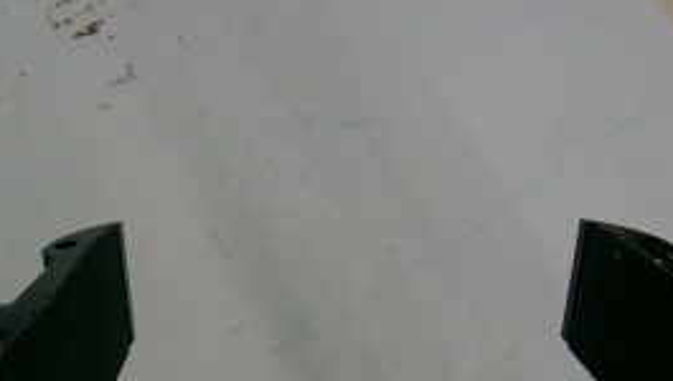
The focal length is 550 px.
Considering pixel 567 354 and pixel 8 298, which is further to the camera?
pixel 567 354

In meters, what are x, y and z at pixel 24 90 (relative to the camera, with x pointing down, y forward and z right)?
(-0.049, 0.259, -0.153)

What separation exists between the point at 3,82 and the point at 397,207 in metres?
0.201

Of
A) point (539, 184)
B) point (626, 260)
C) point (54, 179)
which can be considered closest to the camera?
point (626, 260)

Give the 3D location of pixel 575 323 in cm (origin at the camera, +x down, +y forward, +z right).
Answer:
(2.4, 10.0, 4.2)

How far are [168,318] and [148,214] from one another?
0.049m

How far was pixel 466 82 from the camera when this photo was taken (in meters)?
0.288

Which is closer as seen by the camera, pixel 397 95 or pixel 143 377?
pixel 143 377

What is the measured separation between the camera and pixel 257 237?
0.820ft

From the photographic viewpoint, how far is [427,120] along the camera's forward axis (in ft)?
0.914

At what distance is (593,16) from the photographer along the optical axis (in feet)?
1.011

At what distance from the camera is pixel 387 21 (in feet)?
0.963

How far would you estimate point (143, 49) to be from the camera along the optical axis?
0.896ft

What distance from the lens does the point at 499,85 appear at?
289 millimetres

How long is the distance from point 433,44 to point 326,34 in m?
0.055

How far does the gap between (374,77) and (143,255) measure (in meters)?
0.142

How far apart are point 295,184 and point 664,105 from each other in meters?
0.192

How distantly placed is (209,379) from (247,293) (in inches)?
1.59

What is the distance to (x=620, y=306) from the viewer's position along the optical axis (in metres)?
0.088

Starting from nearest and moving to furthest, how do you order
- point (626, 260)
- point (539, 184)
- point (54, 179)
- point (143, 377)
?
point (626, 260), point (143, 377), point (54, 179), point (539, 184)

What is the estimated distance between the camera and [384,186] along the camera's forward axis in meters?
0.265

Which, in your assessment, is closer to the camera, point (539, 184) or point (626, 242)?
point (626, 242)

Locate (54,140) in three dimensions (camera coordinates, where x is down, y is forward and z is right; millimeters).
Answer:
(-24, 253, -135)
